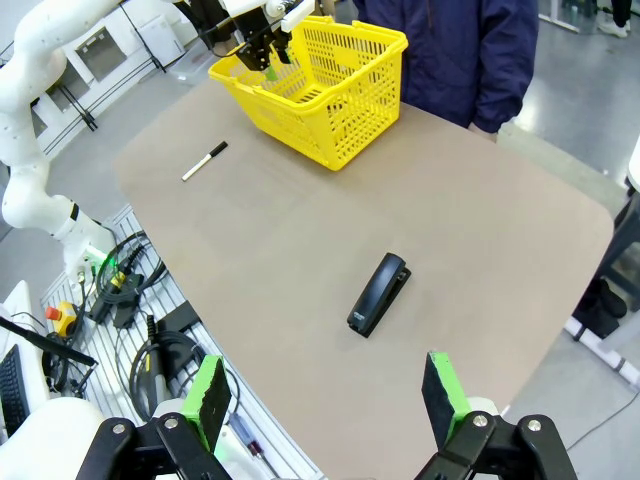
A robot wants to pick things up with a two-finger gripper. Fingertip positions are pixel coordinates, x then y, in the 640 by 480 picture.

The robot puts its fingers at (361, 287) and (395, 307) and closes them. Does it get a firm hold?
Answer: Yes

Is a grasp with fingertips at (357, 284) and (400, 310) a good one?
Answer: Yes

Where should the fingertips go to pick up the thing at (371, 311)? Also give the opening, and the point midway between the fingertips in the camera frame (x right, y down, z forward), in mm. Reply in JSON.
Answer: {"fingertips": [[360, 284], [403, 301]], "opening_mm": 69, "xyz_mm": [86, 61, 504]}

